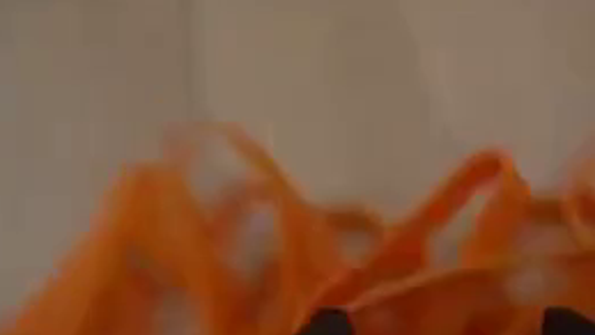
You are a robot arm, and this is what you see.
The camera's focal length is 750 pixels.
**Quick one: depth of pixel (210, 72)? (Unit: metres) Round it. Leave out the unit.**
0.15

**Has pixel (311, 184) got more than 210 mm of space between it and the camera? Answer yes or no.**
No.

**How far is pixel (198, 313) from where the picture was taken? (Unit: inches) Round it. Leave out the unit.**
5

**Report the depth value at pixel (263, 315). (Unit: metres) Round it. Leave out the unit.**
0.13

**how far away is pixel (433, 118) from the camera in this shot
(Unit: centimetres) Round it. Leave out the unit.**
14

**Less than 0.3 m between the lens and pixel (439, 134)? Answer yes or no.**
Yes.

